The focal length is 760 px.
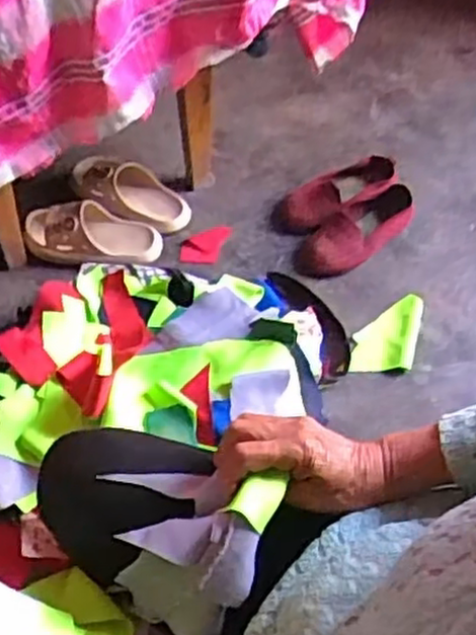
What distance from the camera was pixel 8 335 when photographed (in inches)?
40.13

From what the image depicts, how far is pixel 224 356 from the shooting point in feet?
3.384

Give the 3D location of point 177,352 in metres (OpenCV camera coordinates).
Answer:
(-0.083, 0.050, 1.042)

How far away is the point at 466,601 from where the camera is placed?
294 millimetres

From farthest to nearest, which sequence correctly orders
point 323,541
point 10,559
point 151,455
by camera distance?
point 10,559 > point 151,455 > point 323,541

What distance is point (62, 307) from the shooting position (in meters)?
1.079

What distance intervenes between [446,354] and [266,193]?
1.393ft

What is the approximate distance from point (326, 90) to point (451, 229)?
0.379m

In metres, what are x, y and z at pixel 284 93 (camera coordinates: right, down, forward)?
(0.090, -0.435, 1.536)

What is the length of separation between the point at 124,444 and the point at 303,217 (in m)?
0.754

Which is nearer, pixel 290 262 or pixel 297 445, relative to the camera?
pixel 297 445

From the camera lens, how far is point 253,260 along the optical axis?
124.7 cm

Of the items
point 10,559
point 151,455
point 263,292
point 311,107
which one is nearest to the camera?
point 151,455

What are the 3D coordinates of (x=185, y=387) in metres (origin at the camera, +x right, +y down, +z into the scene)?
(-0.070, 0.094, 1.003)

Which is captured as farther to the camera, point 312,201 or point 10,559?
point 312,201

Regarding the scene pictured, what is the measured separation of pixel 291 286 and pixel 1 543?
22.28 inches

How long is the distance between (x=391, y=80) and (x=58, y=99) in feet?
2.654

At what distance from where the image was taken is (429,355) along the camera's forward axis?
1147mm

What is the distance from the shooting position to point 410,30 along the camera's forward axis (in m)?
1.565

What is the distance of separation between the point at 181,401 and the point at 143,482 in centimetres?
42.1

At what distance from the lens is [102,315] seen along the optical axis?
3.650 feet

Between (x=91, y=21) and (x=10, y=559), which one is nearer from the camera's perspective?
(x=91, y=21)

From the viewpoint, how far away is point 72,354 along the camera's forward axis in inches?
40.88
